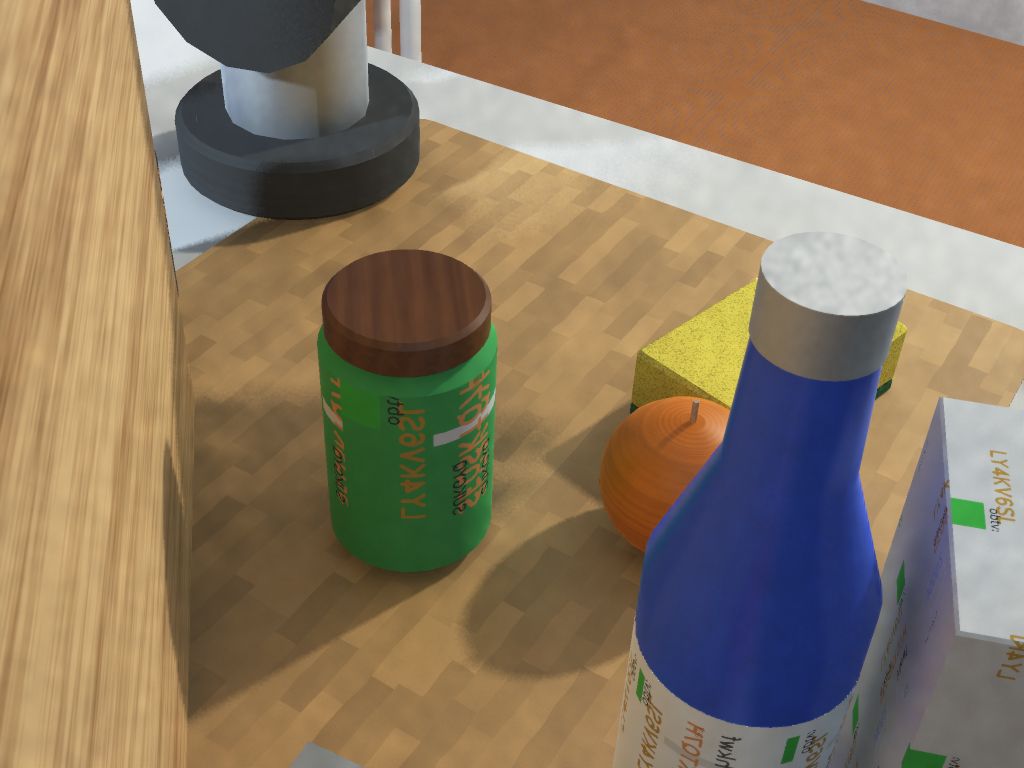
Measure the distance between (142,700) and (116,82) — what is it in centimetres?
18.8

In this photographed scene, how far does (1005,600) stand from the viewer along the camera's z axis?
28.6cm

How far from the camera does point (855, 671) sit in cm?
32.2

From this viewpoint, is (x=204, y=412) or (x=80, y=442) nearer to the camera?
(x=80, y=442)

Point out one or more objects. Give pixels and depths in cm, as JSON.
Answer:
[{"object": "jar", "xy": [408, 408], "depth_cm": 44.5}]

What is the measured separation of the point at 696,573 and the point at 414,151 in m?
0.460

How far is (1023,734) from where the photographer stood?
11.59 inches

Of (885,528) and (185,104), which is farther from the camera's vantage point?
(185,104)

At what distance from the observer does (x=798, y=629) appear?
30.1cm

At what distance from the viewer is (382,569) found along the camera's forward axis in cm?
50.7

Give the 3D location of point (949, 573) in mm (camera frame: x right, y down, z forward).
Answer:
(99, 43, 294)

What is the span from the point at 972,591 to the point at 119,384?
0.226 meters

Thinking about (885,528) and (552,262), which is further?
(552,262)

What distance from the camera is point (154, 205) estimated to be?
48.1 centimetres

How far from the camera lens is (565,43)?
2515mm

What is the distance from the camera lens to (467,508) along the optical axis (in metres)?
0.490

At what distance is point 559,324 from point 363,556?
182 mm

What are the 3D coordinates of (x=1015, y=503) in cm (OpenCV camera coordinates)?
(12.0, 2.9, 30.9)
